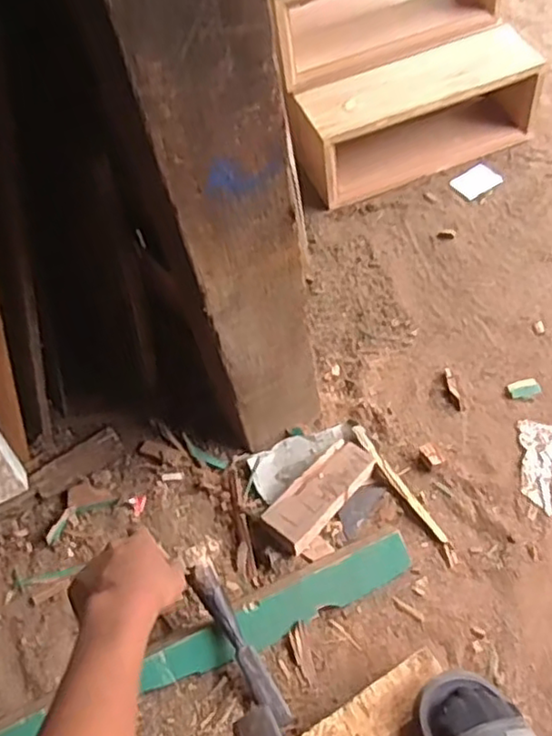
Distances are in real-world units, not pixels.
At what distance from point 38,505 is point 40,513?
0.035ft

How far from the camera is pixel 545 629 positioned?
2.253 ft

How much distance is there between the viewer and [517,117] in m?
1.186

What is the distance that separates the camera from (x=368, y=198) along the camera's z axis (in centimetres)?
116.6

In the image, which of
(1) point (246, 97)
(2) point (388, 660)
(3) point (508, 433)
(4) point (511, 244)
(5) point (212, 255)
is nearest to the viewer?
(1) point (246, 97)

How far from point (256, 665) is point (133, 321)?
1.437 ft

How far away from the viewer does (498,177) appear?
114.9 cm

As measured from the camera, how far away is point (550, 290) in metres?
0.988

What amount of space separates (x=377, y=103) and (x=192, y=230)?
2.122ft

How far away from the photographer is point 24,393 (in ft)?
2.732

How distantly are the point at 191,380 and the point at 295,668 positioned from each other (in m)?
0.409

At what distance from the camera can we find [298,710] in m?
0.669

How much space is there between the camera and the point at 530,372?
2.960ft

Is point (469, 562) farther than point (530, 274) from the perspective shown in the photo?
No

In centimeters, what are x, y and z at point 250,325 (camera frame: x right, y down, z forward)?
(-2.6, -4.4, 69.6)

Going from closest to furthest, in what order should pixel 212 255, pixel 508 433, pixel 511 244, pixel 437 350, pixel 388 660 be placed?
pixel 212 255
pixel 388 660
pixel 508 433
pixel 437 350
pixel 511 244

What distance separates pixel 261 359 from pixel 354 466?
0.194m

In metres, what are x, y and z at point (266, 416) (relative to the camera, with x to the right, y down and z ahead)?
(-0.011, 0.061, 0.826)

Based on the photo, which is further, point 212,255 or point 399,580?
point 399,580

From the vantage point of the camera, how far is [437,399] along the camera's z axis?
0.899m

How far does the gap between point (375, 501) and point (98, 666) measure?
1.552 feet

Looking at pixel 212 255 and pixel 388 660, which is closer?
pixel 212 255

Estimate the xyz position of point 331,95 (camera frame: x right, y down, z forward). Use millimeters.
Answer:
(94, -448, 1101)
